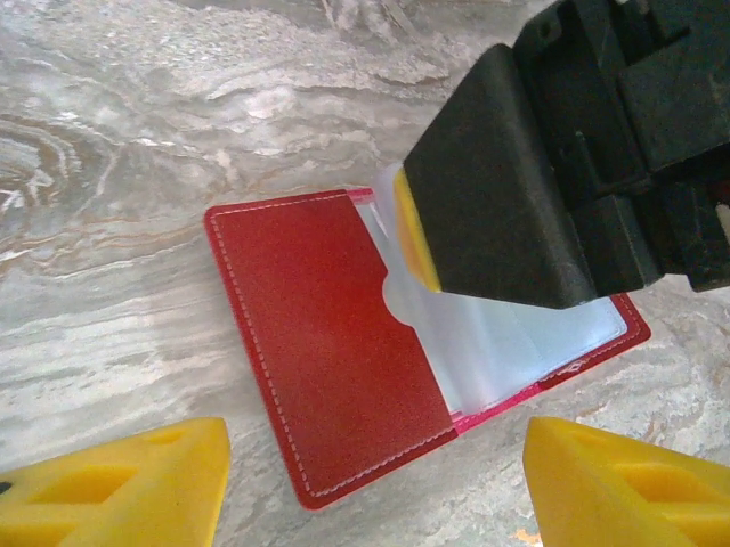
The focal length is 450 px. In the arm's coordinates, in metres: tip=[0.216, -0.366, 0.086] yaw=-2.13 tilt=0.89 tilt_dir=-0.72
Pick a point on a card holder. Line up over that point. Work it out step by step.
Card holder: pixel (332, 354)
Spot straight below the gripper: (340, 455)
Offset right in the image ~ -0.004 m
Offset up in the image ~ 0.033 m
Image right, in the arm's axes = (cos(yaw), sin(yaw)) = (cos(-2.13), sin(-2.13)) = (-0.531, -0.848)
Image up, in the arm's axes = (-sin(yaw), cos(yaw)) = (0.848, -0.531)
Move = offset right * image right + offset up * image up = -0.004 * (-0.531, -0.848) + 0.033 * (0.848, -0.531) = (0.030, -0.014) m
Target = tip + move = (0.216, -0.366) + (0.030, -0.014) = (0.246, -0.380) m
Distance to move = sqrt(0.030**2 + (-0.014)**2) = 0.033 m
Lined up before moving (within 0.02 m)? 0.033 >= 0.02, so no
